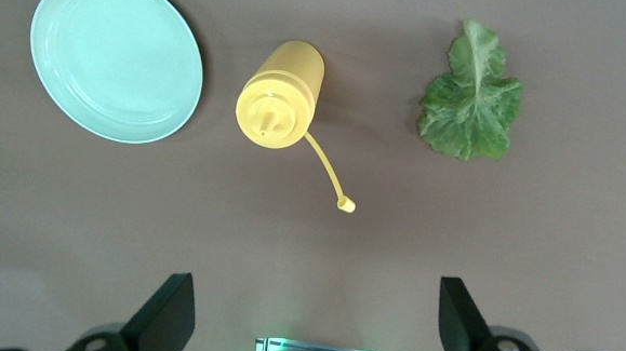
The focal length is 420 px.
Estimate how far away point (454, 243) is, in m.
0.582
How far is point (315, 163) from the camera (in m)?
0.544
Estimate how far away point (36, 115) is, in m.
0.536
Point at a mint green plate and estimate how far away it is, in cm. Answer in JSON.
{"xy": [114, 50], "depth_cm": 49.1}
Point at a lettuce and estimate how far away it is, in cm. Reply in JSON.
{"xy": [471, 105], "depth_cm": 48.4}
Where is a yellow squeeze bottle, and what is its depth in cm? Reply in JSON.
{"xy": [277, 102], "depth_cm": 33.1}
